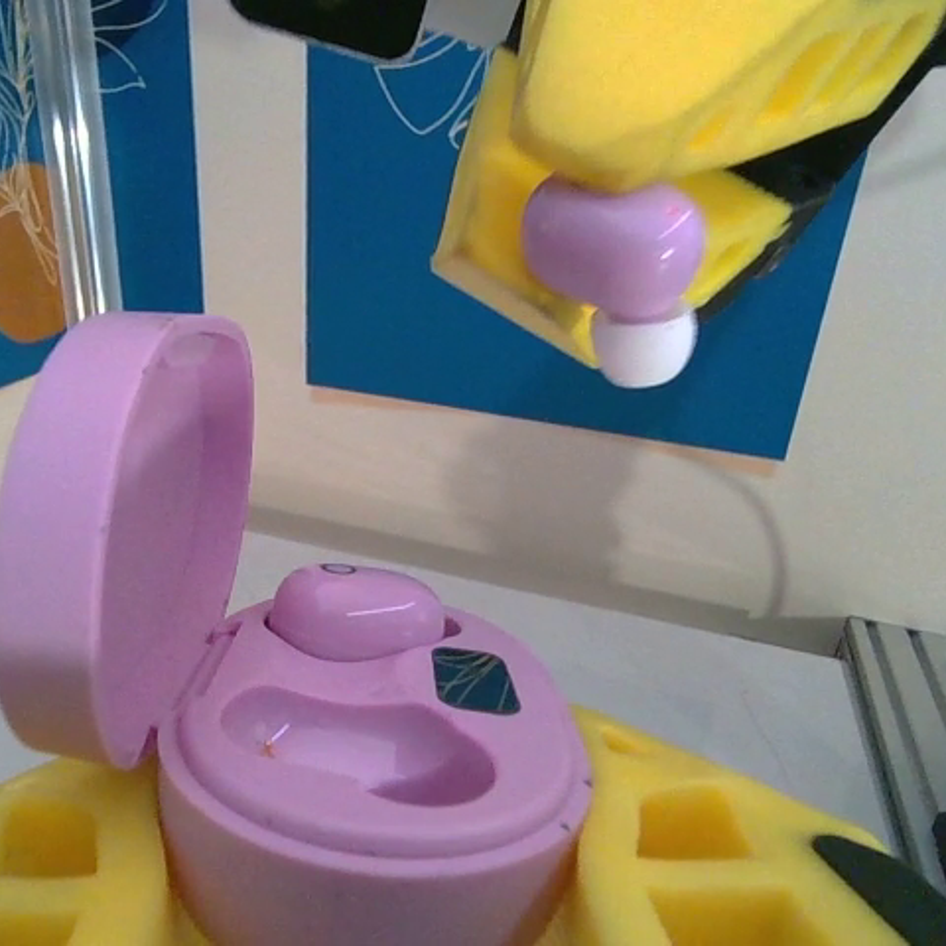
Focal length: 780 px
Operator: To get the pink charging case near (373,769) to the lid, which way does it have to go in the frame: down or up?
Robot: up
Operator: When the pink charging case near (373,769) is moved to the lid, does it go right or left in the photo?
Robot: left
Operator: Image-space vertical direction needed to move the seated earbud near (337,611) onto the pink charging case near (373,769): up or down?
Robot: down
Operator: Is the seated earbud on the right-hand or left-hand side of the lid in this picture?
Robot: right
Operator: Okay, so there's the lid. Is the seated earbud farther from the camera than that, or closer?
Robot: farther
